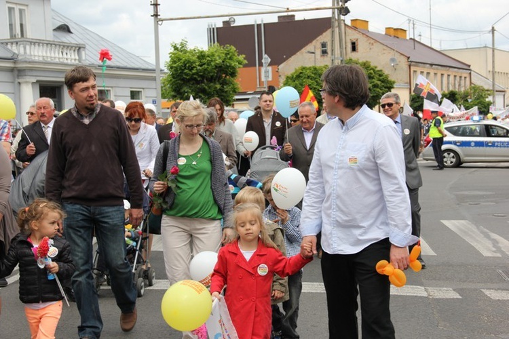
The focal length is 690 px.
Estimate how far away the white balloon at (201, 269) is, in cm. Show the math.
Opposite edges: (213, 251), (203, 285)
True size ≈ 26.8 cm
Size in pixels = sqrt((213 - 203)^2 + (285 - 251)^2) = 35 px
Depth = focal length * true size / size in pixels = 690 * 26.8 / 35 = 528.3 cm
